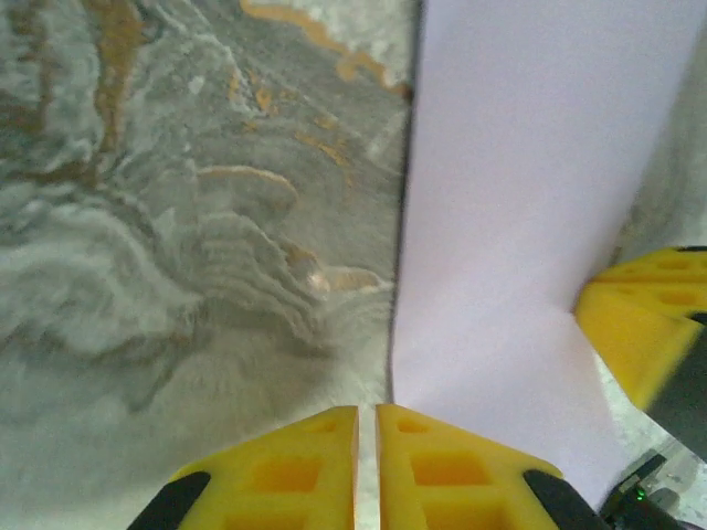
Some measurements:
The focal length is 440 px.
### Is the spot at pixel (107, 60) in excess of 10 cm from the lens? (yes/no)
no

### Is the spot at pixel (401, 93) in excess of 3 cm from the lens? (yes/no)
yes

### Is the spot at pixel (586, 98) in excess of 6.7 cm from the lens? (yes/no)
yes

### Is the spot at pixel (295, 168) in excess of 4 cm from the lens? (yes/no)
yes

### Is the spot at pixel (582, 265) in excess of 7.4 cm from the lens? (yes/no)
yes

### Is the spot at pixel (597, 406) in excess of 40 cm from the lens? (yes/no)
no

